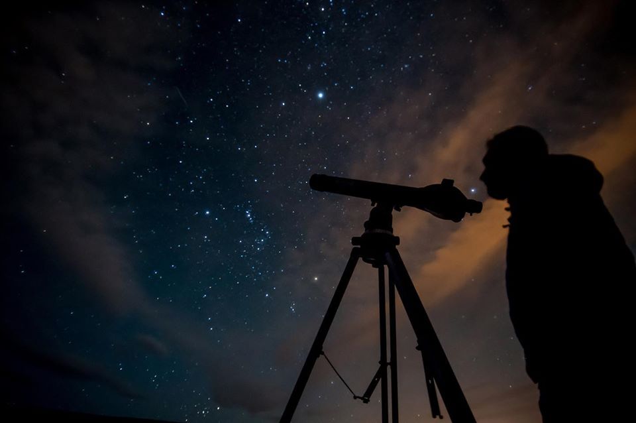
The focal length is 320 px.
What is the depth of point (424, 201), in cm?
110.0
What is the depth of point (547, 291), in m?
0.687
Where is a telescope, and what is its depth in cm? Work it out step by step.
Location: (403, 195)
Endpoints: (309, 180), (480, 207)
Apparent size = √((480 − 309)² + (207 − 180)²) = 173 px
Real size ≈ 60.0 cm
Distance from the camera = focal length × real size ÷ apparent size = 320 × 60.0 ÷ 173 = 111.0 cm
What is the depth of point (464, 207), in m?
1.096
